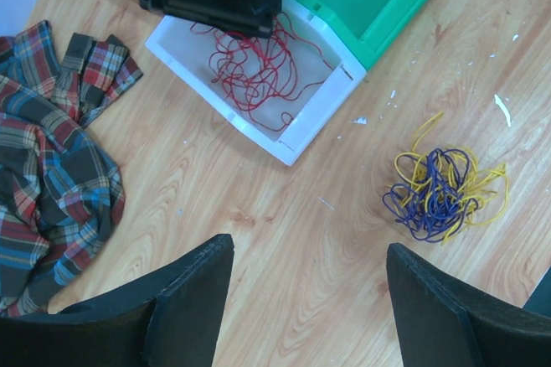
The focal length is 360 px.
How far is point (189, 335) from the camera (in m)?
0.101
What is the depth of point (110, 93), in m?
0.449
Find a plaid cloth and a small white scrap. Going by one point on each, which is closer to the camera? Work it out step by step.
Plaid cloth: pixel (36, 195), depth ≈ 43.9 cm
Small white scrap: pixel (497, 99), depth ≈ 34.9 cm
Depths: 34.9 < 43.9
Closer to the camera: small white scrap
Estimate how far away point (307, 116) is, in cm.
35.0
